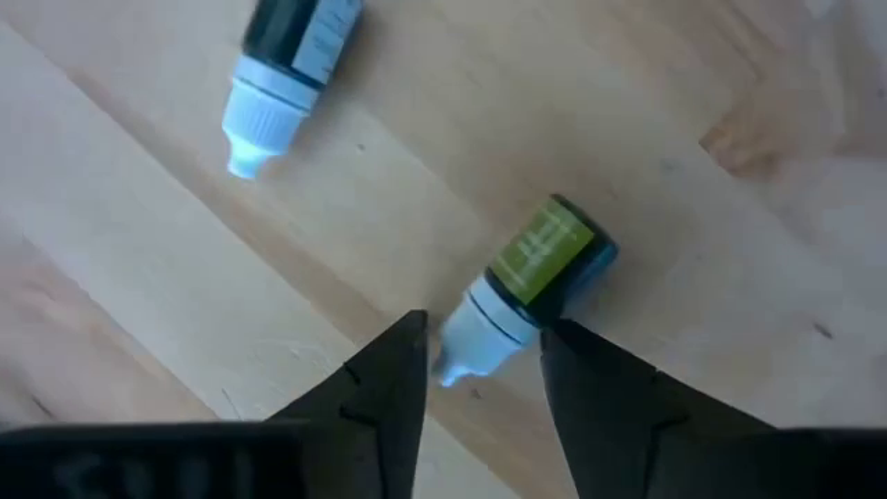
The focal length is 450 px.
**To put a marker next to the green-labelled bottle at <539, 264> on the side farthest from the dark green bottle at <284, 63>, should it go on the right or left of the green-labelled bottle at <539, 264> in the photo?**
right

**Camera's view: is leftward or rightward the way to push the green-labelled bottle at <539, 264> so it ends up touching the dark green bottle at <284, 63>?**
leftward

